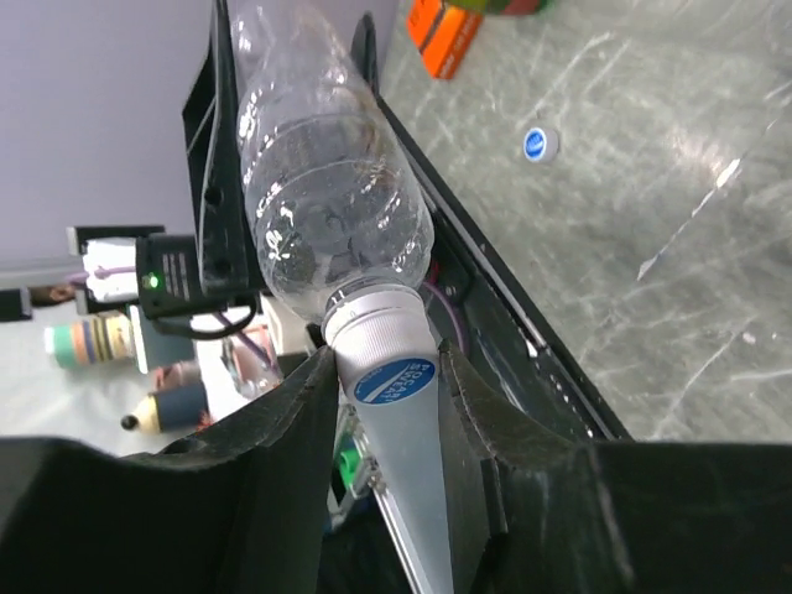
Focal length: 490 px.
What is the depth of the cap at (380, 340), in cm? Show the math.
Real span ~ 3.6 cm
Edges: (362, 289), (401, 398)
Apparent span = sqrt((401 - 362)**2 + (398 - 289)**2) = 116 px
Distance from the camera = focal length * real span / apparent span = 490 * 3.6 / 116 = 15.2 cm
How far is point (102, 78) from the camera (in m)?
0.612
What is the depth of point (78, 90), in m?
0.611
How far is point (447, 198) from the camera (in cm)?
61.2
